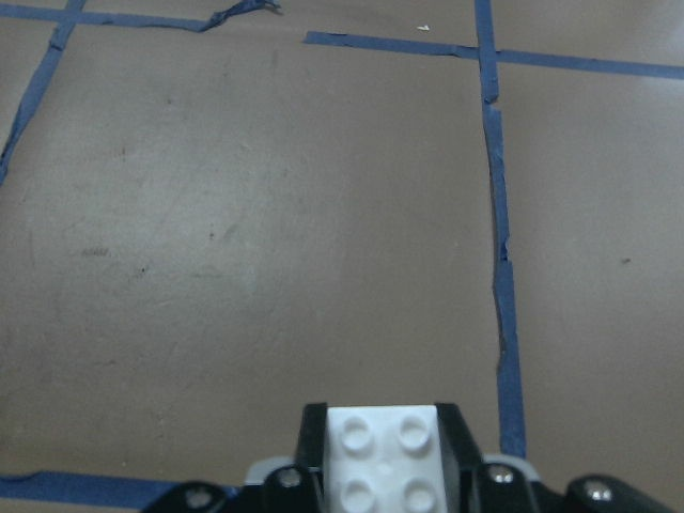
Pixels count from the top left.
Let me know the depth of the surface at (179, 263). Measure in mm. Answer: 221 millimetres
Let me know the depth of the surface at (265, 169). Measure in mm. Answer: 245 millimetres
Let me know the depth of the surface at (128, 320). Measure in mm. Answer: 208 millimetres
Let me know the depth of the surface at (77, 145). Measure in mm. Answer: 246 millimetres
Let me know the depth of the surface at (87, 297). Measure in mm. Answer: 212 millimetres
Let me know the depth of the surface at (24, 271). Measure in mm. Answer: 215 millimetres
